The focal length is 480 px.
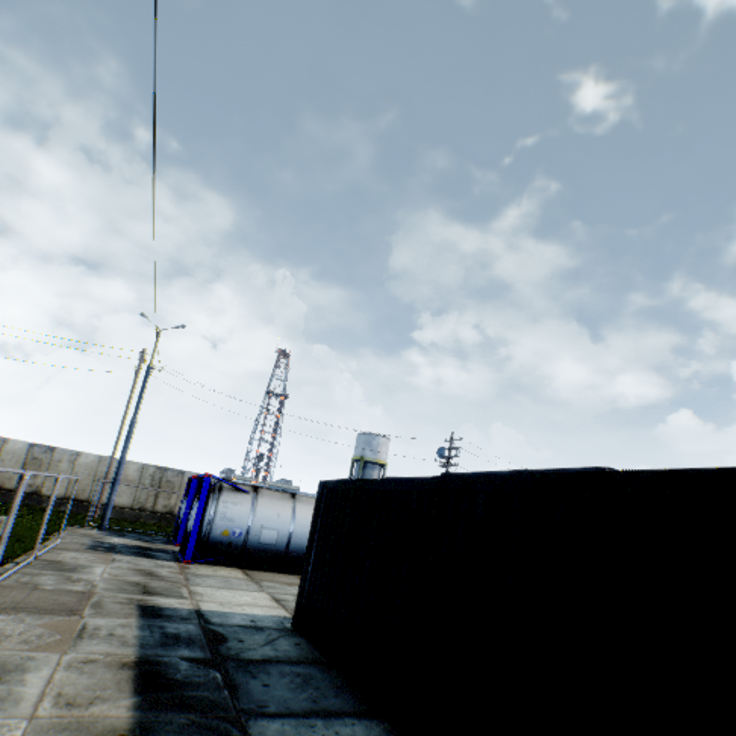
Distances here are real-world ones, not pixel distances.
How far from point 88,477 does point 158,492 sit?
4013mm

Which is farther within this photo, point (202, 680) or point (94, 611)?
point (94, 611)

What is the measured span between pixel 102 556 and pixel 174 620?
7.46m

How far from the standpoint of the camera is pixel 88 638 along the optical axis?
6.87 m

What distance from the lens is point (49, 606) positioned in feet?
26.9

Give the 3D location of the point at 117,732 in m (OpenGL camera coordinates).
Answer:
(-2.37, -3.45, -4.35)

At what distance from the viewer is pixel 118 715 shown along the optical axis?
468 cm

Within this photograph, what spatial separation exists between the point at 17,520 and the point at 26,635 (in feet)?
47.5

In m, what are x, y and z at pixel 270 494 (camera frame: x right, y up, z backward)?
(-3.60, -4.77, -17.64)

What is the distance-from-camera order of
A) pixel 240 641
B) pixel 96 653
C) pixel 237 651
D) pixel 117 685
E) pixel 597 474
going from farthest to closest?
pixel 240 641 > pixel 237 651 > pixel 96 653 > pixel 117 685 > pixel 597 474

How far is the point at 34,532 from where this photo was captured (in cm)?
1666

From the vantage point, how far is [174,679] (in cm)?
583

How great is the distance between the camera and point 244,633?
8.39 meters

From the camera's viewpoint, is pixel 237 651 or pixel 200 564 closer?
pixel 237 651

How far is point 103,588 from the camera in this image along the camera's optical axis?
10.2 meters

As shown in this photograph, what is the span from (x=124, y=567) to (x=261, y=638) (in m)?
7.00

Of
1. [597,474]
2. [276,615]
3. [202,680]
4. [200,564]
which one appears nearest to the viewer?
[597,474]

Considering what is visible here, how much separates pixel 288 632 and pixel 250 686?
3186mm

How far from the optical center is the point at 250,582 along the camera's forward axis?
554 inches

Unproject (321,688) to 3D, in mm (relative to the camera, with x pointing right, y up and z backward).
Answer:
(-636, -4411, -6278)

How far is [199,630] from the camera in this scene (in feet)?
26.7

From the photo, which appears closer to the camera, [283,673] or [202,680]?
[202,680]

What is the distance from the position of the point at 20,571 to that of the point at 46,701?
291 inches
